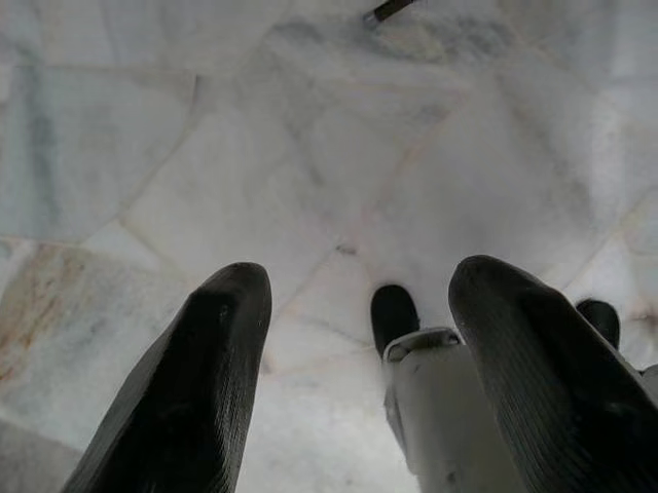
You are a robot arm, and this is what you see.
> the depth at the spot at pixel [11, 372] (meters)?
0.725 m
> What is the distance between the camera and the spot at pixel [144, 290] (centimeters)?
70.5 cm
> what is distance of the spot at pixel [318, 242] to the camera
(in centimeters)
68.0 cm
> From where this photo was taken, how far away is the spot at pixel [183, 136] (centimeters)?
71.1 cm
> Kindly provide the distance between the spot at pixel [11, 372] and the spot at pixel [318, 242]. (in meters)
0.583 m
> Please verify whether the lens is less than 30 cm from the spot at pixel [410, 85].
nope
